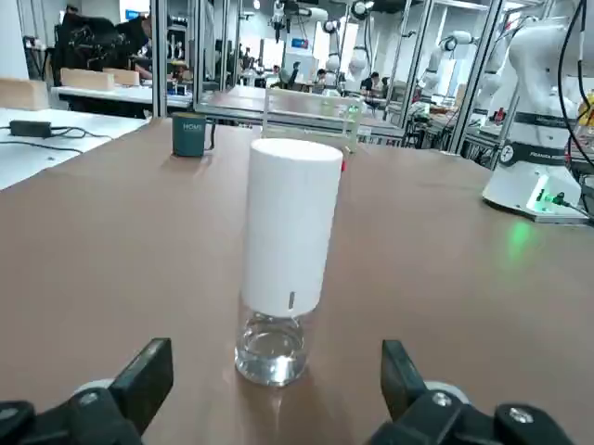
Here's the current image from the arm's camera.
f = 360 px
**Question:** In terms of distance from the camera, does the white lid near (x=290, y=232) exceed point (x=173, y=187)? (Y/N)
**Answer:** N

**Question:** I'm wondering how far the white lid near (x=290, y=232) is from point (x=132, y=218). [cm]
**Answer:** 38.8 cm

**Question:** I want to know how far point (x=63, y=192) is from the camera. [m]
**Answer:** 0.596 m

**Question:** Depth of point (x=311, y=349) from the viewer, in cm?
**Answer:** 33.1 cm

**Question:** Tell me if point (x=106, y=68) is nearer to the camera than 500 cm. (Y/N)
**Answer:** Y

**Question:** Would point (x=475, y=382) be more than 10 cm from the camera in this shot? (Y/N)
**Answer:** Y

